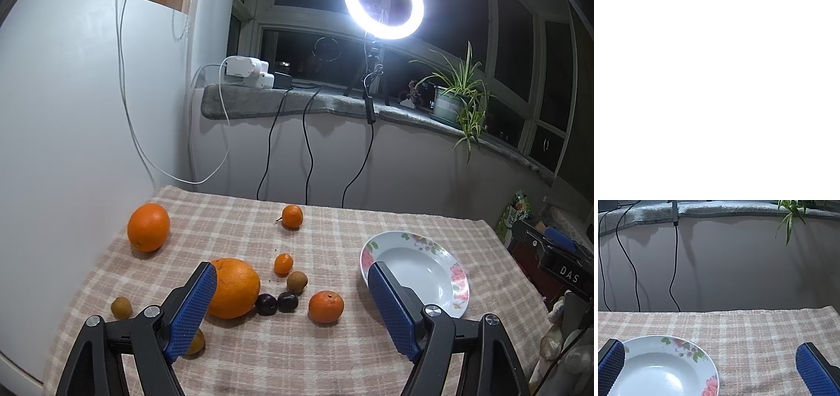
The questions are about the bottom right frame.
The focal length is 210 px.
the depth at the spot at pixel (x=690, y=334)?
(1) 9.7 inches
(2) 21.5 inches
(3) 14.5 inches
(3)
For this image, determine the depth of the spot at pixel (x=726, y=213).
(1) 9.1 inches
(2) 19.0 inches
(2)
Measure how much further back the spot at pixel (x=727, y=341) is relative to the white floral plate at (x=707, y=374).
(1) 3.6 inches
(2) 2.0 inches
(1)
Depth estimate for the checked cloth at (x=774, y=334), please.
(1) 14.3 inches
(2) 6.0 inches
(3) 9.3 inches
(1)
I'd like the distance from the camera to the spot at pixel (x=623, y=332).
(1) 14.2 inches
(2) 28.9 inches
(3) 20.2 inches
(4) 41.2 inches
(1)
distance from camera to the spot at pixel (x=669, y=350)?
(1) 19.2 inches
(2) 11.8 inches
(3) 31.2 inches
(2)
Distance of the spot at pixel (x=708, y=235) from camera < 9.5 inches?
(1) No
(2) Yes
(1)
